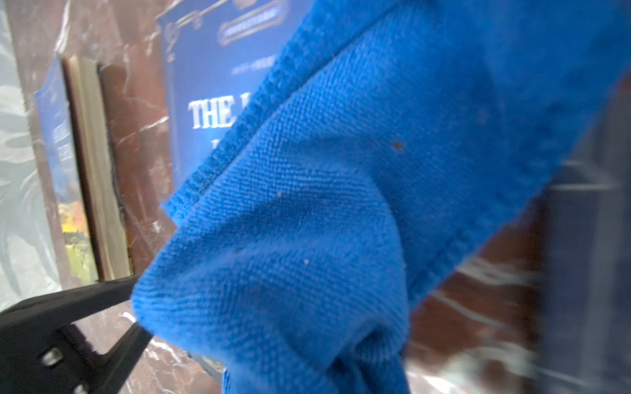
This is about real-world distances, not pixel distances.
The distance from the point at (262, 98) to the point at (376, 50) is 0.04 metres.
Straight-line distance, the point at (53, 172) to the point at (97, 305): 0.25 metres.
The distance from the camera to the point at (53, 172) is 0.26 metres.
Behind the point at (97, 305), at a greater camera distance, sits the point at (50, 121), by 0.11 metres.
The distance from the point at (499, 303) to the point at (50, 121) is 0.39 metres.
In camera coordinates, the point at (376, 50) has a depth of 0.06 metres.
